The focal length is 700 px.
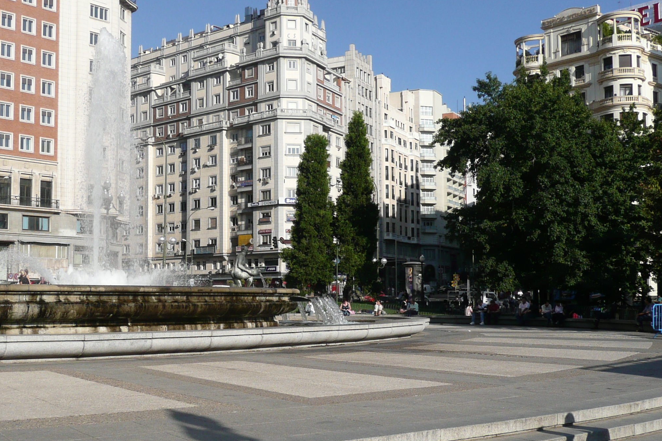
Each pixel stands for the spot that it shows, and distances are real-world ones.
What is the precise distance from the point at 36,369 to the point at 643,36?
69.1 metres

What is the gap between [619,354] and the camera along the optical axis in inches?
625

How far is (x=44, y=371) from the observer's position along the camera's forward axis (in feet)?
37.5

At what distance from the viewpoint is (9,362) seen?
1266 centimetres

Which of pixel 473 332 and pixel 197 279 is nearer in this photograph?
pixel 473 332

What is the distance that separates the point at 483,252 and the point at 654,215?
861 cm

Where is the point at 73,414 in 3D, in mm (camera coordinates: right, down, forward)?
(-2715, 2047, 7187)

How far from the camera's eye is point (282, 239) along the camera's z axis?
69249 mm

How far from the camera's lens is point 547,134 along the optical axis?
34.2m

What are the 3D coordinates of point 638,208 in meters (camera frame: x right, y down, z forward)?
(15.30, -0.58, 36.59)

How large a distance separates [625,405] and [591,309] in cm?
2994

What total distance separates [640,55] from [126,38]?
46876 millimetres

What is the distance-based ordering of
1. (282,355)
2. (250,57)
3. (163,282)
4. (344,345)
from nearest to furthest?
1. (282,355)
2. (344,345)
3. (163,282)
4. (250,57)

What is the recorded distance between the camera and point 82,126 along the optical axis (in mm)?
57491

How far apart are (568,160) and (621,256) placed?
16.9 feet

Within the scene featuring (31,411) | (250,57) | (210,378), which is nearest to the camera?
(31,411)

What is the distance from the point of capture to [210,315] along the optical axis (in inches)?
649

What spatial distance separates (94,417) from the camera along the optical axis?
7.02 m

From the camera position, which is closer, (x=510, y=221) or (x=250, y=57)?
(x=510, y=221)

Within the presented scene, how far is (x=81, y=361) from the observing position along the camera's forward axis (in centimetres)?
1326

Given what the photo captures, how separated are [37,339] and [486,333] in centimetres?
1620

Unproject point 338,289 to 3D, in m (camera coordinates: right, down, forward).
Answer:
(0.61, 5.90, 60.08)

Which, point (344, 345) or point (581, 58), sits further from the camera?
point (581, 58)
